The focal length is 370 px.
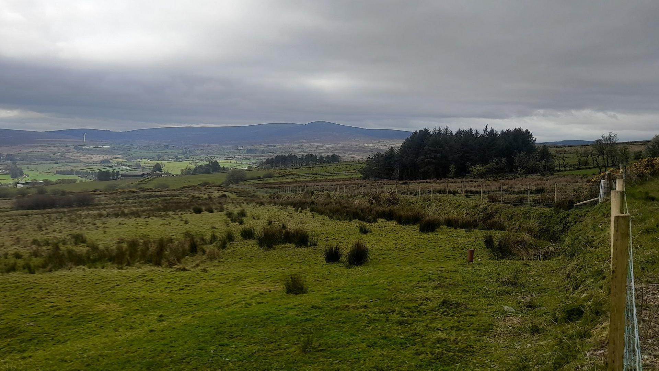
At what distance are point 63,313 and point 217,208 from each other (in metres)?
18.1

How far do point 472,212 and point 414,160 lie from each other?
1824 inches

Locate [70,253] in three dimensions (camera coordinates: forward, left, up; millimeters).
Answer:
(10227, 7216, -1877)

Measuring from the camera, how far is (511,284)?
7.41m

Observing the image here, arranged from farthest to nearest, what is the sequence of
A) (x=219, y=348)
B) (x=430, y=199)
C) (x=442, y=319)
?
(x=430, y=199), (x=442, y=319), (x=219, y=348)

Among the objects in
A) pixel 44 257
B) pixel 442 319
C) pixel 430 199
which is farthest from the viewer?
pixel 430 199

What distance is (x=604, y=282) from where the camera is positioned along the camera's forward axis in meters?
5.18

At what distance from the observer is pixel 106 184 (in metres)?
67.1

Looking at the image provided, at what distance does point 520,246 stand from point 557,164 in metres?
64.7

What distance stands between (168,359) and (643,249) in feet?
24.9

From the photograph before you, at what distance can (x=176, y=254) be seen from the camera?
1014 cm

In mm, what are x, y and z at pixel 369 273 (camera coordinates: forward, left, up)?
(8289, -910, -1978)

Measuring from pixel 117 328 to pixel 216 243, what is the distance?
246 inches

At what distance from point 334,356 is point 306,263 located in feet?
15.8

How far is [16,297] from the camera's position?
21.6ft

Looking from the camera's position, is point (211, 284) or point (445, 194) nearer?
point (211, 284)

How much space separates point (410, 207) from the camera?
20438 millimetres

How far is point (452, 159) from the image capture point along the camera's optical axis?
59.3 metres

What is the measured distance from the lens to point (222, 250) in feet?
36.3

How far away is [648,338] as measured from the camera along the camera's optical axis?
3.74 m

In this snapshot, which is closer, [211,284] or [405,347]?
[405,347]

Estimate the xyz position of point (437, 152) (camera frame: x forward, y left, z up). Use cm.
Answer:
(5931, -1748, 540)

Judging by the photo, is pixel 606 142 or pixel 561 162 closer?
pixel 606 142
